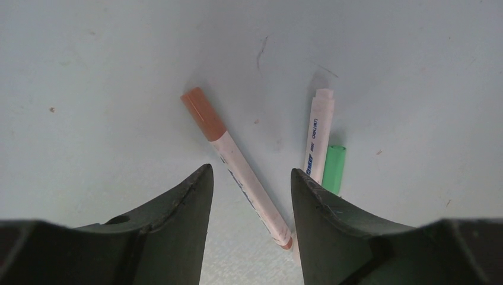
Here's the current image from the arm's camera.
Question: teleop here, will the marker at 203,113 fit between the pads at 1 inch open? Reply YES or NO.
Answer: YES

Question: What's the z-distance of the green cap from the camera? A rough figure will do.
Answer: About 6 inches

